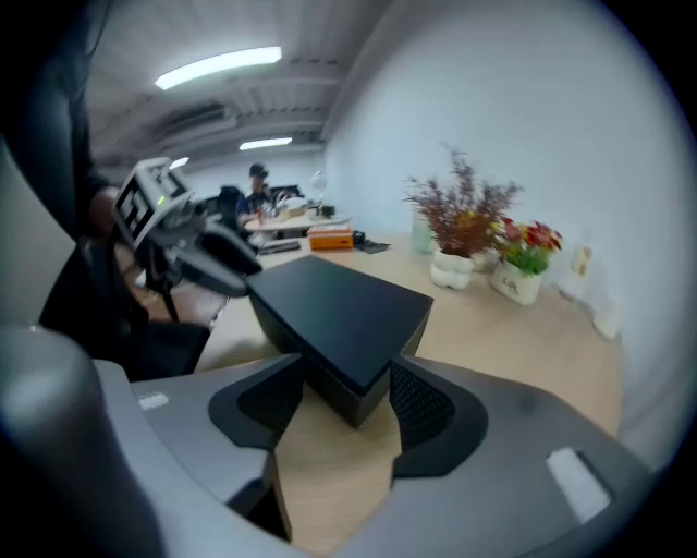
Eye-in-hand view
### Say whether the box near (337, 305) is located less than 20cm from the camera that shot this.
Yep

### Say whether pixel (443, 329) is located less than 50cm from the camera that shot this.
Yep

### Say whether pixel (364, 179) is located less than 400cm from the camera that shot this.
Yep

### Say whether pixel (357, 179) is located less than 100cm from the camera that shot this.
Nope

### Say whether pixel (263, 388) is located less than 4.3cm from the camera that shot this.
Nope

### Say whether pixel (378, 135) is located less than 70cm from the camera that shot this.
Nope

